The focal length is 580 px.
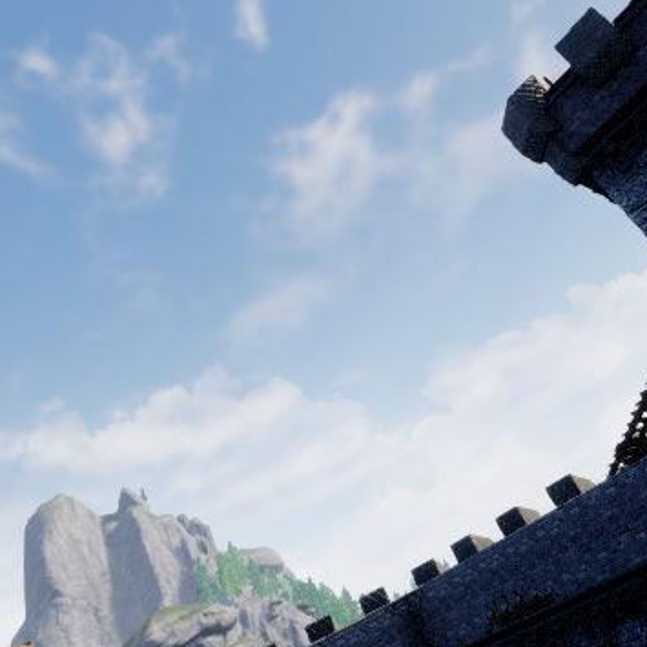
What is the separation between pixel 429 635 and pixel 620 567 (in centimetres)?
878

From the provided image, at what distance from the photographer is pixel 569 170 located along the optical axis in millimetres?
16434

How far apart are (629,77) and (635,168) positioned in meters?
2.44

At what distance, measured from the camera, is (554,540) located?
65.9 feet

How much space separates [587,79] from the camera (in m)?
15.5

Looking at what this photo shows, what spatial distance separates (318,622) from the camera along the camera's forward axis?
94.5 ft

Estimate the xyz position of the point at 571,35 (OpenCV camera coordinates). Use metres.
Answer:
(7.02, -8.16, 15.70)

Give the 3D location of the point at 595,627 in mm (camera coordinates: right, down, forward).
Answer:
(9065, 9983, 19536)

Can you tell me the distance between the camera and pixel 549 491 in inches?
971

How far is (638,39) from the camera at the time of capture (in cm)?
1488

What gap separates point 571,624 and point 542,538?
2.91 m

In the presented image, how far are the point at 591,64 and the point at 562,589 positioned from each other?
16.7 m

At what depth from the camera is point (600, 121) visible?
15594mm

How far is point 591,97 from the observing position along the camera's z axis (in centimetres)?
1579

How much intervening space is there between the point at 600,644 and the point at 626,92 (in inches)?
682

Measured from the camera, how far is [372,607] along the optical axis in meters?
28.8

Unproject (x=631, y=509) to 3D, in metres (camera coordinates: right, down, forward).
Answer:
(9.73, 5.75, 18.27)

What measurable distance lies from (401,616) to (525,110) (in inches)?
790
